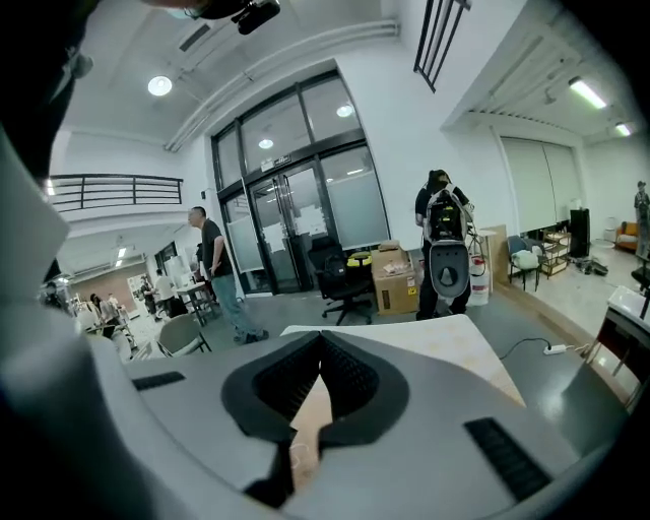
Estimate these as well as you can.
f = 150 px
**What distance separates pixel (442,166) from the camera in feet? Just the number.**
5.7

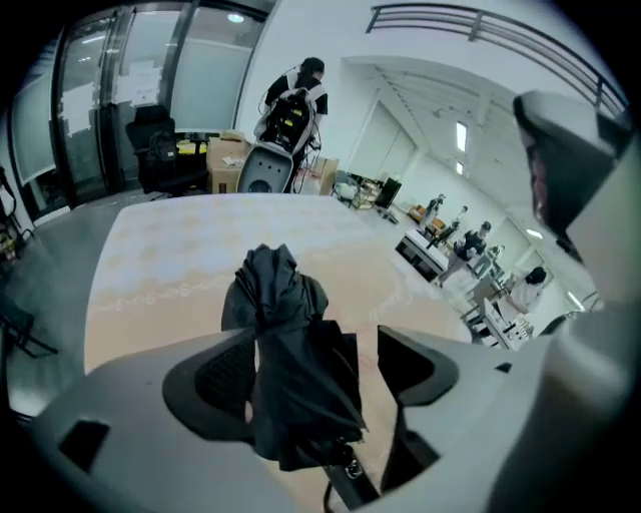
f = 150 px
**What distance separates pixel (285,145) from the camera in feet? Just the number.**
2.9

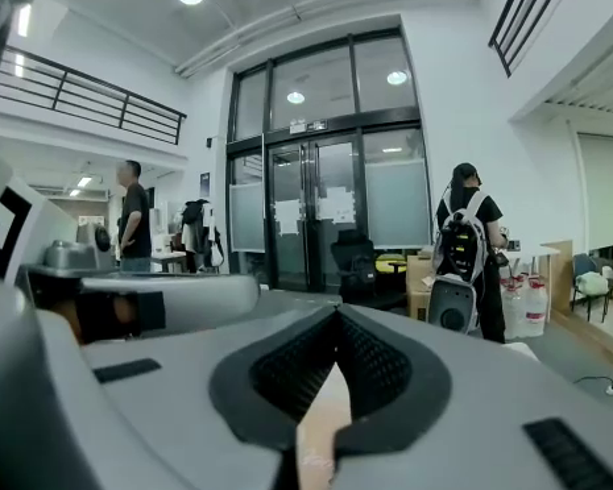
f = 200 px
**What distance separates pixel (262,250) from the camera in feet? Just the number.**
11.5

